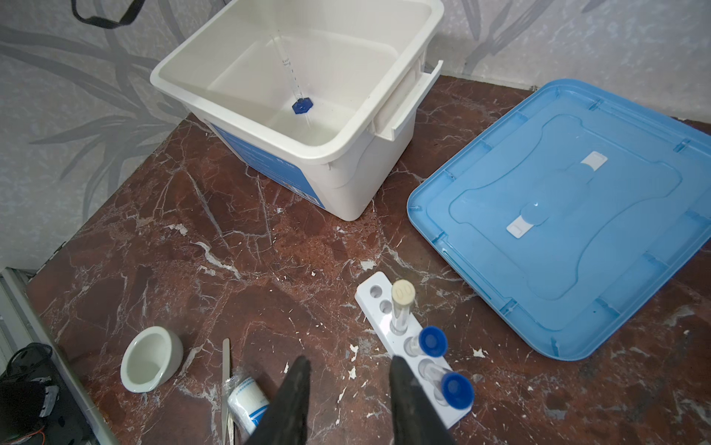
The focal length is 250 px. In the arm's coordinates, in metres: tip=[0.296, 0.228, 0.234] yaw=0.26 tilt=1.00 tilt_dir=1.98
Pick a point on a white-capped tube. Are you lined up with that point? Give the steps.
White-capped tube: at (403, 297)
Where the gripper would land, going straight down: (388, 372)
Gap right in the picture ≈ 0.025 m
Gap up in the picture ≈ 0.037 m
Picture right, in the arm's axes = (cos(yaw), sin(yaw)) = (cos(0.26), sin(0.26)) = (0.966, 0.257)
Picture up, in the arm's axes = (-sin(yaw), cos(yaw)) = (-0.257, 0.966)
Move = gap right * picture right + gap up * picture up = 0.025 * (0.966, 0.257) + 0.037 * (-0.257, 0.966) = (0.015, 0.042) m
New position = tip + move = (0.296, 0.228) + (0.015, 0.042) = (0.311, 0.270) m
Distance to move = sqrt(0.015^2 + 0.042^2) = 0.045 m
Lined up (within 0.02 m)? 0.045 >= 0.02, so no
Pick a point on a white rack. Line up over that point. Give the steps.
White rack: at (387, 331)
Where the gripper would land, going straight down: (388, 372)
Gap right in the picture ≈ 0.006 m
Gap up in the picture ≈ 0.034 m
Picture right, in the arm's axes = (cos(yaw), sin(yaw)) = (cos(0.26), sin(0.26)) = (0.966, 0.257)
Picture up, in the arm's axes = (-sin(yaw), cos(yaw)) = (-0.257, 0.966)
Move = gap right * picture right + gap up * picture up = 0.006 * (0.966, 0.257) + 0.034 * (-0.257, 0.966) = (-0.003, 0.034) m
New position = tip + move = (0.296, 0.228) + (-0.003, 0.034) = (0.293, 0.262) m
Distance to move = sqrt((-0.003)^2 + 0.034^2) = 0.034 m
Lined up to begin with (within 0.02 m)? 0.034 >= 0.02, so no
